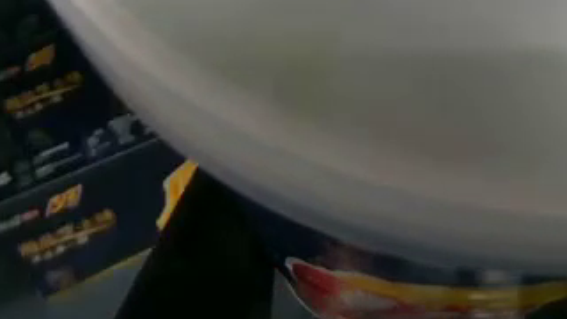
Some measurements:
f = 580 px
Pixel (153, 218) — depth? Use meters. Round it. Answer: Somewhere near 0.40 meters.
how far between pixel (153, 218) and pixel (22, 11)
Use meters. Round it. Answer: Roughly 0.20 meters.
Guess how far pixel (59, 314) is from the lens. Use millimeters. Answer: 406 millimeters.
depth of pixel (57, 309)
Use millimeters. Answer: It's about 408 millimeters away.
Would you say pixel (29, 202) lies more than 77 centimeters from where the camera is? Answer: no
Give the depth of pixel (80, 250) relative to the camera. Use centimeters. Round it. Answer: It's roughly 39 centimeters from the lens.
